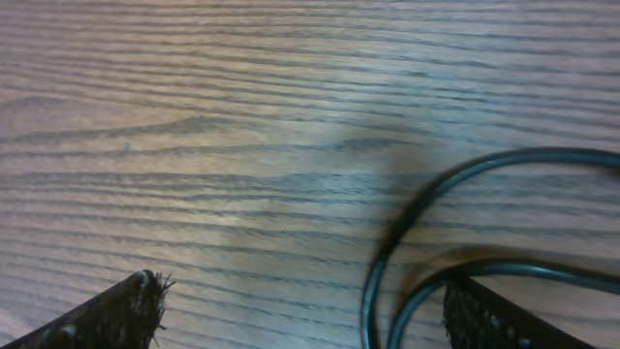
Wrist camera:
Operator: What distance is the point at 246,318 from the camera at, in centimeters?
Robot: About 13.6 cm.
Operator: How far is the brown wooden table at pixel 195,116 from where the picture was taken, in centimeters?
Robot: About 14.0 cm.
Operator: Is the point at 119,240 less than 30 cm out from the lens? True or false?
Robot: True.
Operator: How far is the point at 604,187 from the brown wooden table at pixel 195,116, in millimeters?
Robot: About 155 mm.
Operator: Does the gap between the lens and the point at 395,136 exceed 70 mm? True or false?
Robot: True.
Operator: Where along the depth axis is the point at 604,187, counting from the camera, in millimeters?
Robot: About 102 mm.
